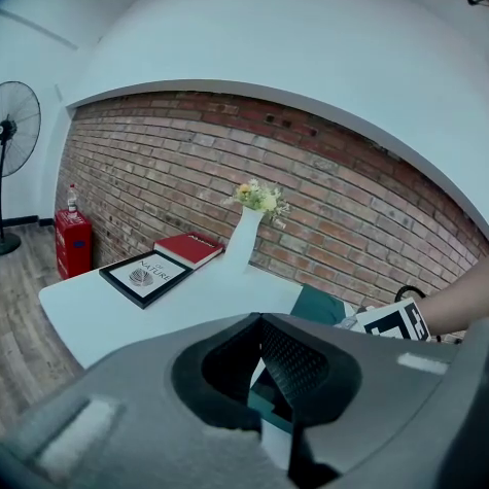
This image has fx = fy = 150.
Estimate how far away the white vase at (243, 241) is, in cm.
52.2
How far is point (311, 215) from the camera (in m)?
0.609
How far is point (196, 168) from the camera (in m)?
0.662
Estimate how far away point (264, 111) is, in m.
0.568
